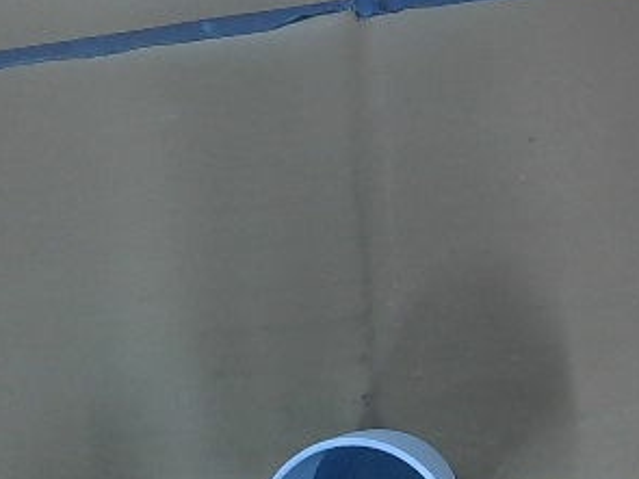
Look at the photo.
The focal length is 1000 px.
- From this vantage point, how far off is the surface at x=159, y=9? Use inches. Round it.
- The range from the camera to the surface at x=159, y=9 is 20 inches.
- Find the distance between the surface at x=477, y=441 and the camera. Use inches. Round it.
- The distance from the camera to the surface at x=477, y=441 is 18 inches.
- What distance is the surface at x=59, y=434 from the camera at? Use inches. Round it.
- From the lens, the surface at x=59, y=434 is about 20 inches away.
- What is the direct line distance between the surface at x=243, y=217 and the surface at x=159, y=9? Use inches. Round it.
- A string stretched from the surface at x=243, y=217 to the surface at x=159, y=9 would measure 4 inches.
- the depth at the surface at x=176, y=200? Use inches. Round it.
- The photo places the surface at x=176, y=200 at a depth of 20 inches.
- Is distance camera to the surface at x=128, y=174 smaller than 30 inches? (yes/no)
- Yes.
